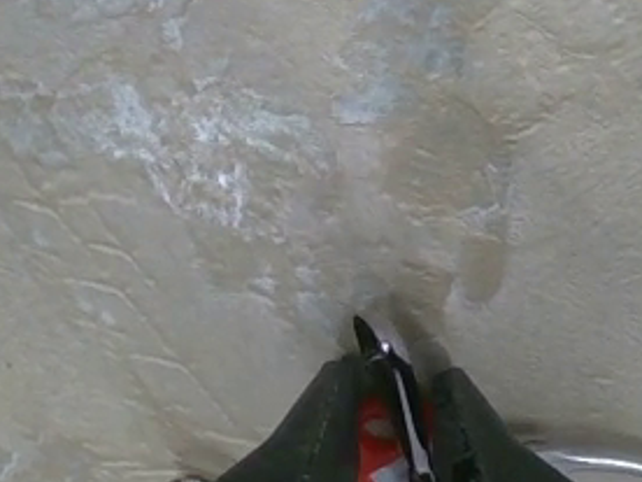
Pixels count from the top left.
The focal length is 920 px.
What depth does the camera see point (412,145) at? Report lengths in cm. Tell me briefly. 13.4 cm from the camera.
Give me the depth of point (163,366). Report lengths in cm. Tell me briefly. 15.6 cm, roughly.
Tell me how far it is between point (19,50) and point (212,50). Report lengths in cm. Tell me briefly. They're about 2.8 cm apart.
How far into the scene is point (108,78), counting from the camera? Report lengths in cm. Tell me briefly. About 13.7 cm.
